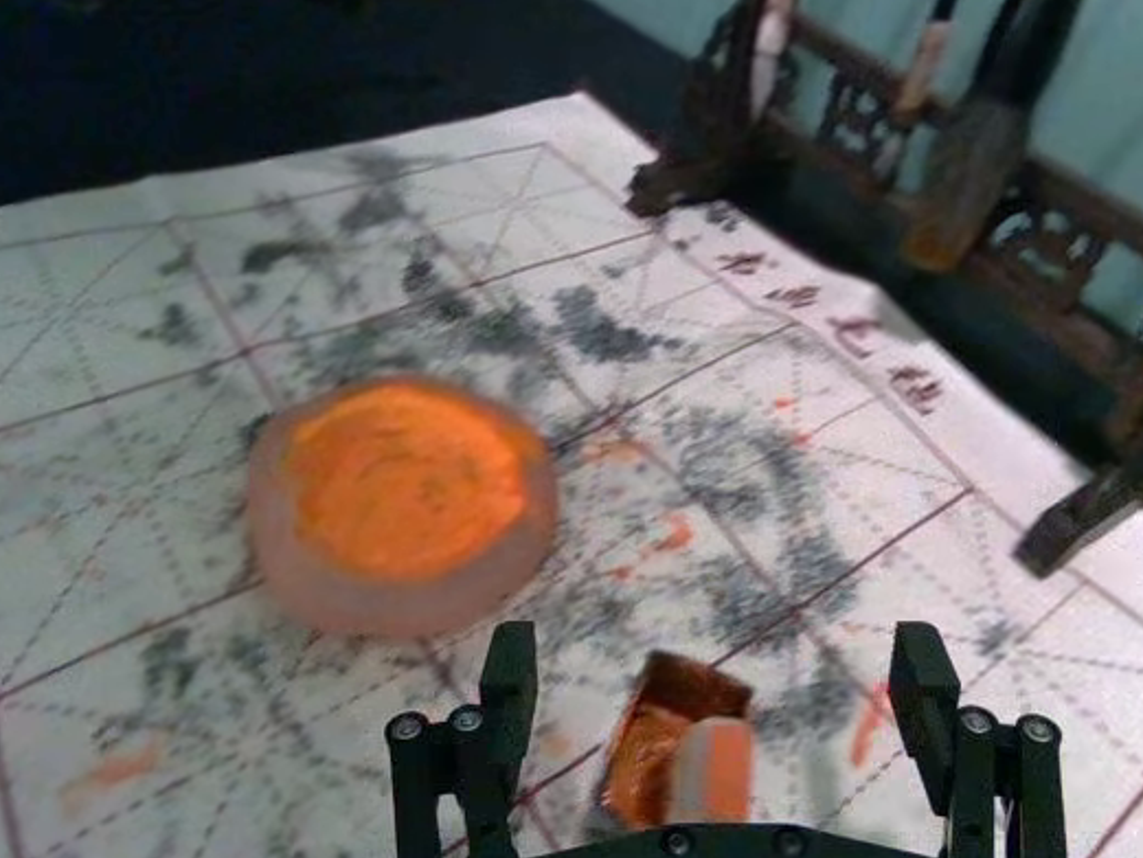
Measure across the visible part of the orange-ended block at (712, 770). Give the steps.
Real size ≈ 1.5 cm
Opposite edges: (672, 770), (751, 770)
Apparent size = 751 - 672 = 79 px
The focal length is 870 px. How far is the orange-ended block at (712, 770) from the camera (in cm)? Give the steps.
Depth = focal length * real size / apparent size = 870 * 1.5 / 79 = 16.5 cm
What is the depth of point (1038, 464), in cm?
33.8
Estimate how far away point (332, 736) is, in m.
0.223
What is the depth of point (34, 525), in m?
0.257
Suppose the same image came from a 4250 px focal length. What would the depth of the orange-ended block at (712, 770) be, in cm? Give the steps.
Depth = focal length * real size / apparent size = 4250 * 1.5 / 79 = 80.7 cm
